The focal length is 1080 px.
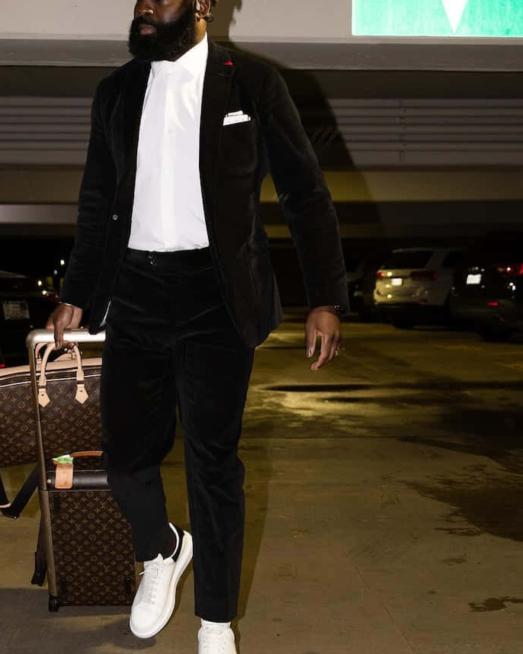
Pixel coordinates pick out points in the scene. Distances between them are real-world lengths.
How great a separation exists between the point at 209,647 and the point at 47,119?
1026cm

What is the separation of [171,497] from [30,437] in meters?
1.97

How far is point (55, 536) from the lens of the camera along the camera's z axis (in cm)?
357

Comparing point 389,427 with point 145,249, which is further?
point 389,427

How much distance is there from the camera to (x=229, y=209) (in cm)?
291

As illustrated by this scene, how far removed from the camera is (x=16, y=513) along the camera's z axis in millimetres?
3729

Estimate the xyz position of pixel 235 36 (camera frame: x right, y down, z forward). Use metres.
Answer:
(-0.14, -1.56, 5.84)

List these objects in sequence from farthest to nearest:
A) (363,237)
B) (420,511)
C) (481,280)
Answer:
(363,237)
(481,280)
(420,511)

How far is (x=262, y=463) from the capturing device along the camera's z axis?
6.53m

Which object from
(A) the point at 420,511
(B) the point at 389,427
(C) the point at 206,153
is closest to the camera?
(C) the point at 206,153

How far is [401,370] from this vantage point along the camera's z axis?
12.5 metres

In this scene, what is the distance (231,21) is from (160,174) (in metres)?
3.16

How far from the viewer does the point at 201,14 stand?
299cm

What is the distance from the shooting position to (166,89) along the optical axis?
300cm

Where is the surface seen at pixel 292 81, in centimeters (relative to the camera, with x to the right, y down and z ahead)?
(29, -233, 1031)

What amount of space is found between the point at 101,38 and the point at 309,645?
3660 millimetres

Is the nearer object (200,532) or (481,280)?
(200,532)

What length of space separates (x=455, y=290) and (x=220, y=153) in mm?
13916

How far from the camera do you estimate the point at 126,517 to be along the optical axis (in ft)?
10.7

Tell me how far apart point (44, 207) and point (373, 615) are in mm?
18726

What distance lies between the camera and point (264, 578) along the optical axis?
161 inches

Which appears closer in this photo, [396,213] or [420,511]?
[420,511]

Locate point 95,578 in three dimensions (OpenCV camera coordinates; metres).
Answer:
(-0.55, 0.84, 3.59)
